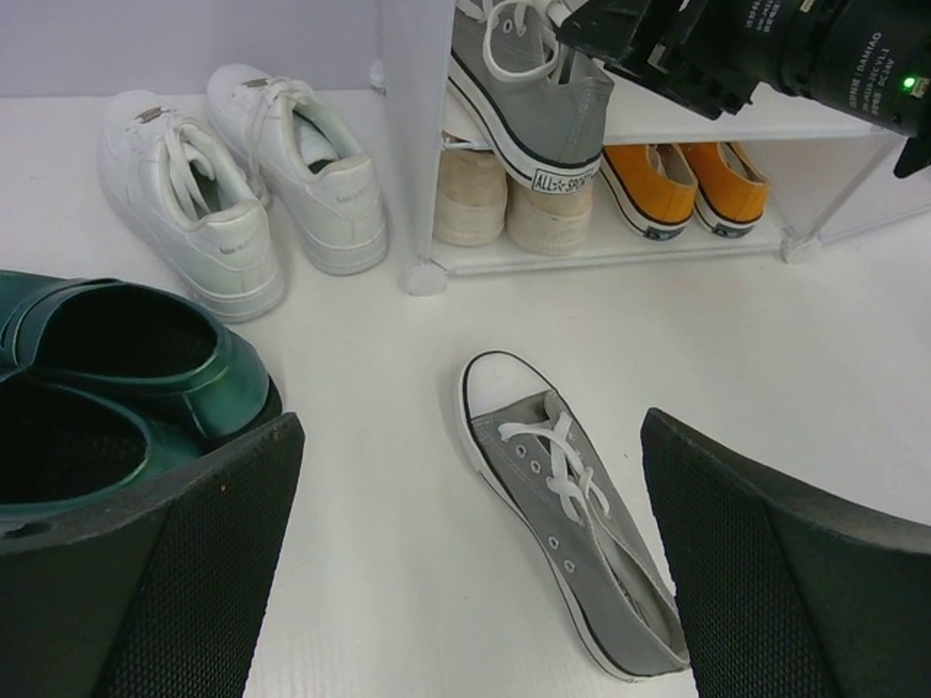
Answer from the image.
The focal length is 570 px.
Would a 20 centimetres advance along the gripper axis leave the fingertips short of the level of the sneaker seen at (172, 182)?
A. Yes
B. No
A
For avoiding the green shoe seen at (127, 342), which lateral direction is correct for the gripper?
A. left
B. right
B
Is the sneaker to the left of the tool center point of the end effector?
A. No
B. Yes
B
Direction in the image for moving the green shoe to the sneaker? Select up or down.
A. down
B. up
B
